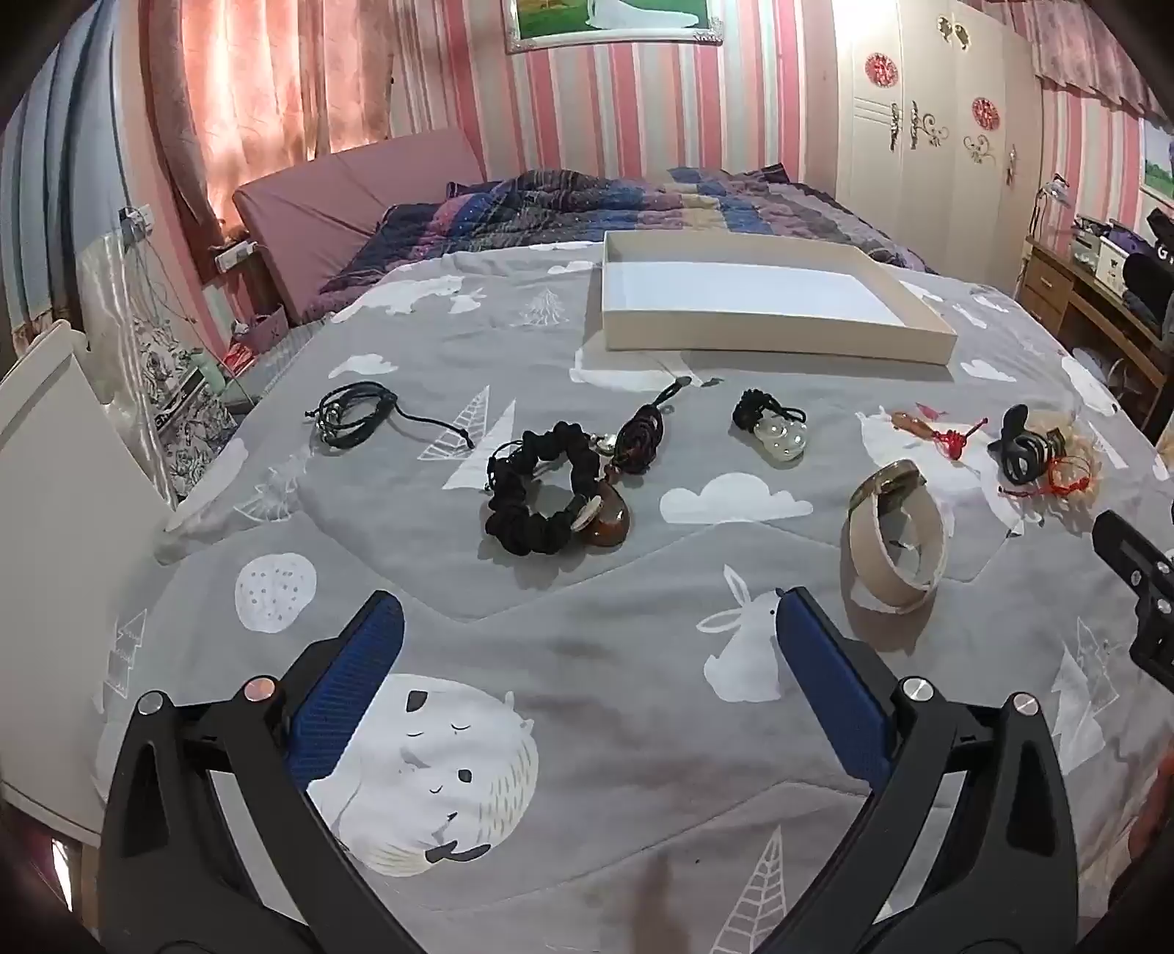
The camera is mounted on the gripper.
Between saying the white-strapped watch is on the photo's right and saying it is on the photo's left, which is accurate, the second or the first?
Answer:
the first
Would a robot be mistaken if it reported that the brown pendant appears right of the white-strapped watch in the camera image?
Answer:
yes
